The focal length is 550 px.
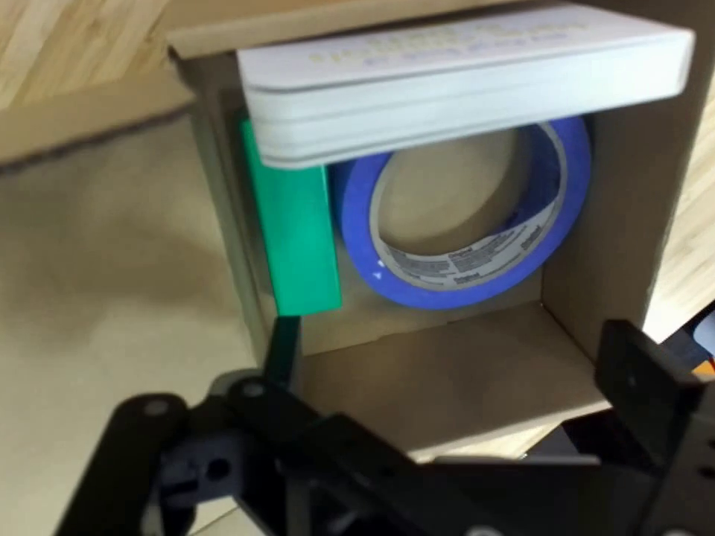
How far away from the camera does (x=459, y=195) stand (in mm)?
242

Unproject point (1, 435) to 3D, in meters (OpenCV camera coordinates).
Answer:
(-0.090, 0.043, 0.138)

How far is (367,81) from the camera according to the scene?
0.101m

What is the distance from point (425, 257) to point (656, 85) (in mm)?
146

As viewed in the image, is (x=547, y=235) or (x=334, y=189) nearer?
(x=334, y=189)

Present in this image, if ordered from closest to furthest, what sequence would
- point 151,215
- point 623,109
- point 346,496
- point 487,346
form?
point 346,496
point 151,215
point 623,109
point 487,346

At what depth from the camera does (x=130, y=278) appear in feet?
0.452

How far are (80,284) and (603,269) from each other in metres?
0.193

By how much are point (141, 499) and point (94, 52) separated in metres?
0.153

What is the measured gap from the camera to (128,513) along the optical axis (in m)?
0.081

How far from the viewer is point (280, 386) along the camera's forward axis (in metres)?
0.117

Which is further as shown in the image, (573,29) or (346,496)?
(573,29)

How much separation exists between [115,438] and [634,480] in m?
0.090

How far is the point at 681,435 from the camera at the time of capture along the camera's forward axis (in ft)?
0.315

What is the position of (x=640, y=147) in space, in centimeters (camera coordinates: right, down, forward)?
(9.7, -4.1, 18.9)

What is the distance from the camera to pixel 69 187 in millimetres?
119

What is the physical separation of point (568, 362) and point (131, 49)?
0.221m

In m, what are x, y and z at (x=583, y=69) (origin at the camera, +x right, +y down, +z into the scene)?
(0.046, -0.040, 0.112)

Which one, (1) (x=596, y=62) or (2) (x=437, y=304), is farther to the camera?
(2) (x=437, y=304)

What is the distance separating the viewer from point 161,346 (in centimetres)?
15.3

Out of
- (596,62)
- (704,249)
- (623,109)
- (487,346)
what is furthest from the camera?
(704,249)

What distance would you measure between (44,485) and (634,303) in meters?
0.209

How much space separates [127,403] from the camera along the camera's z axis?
0.108 m
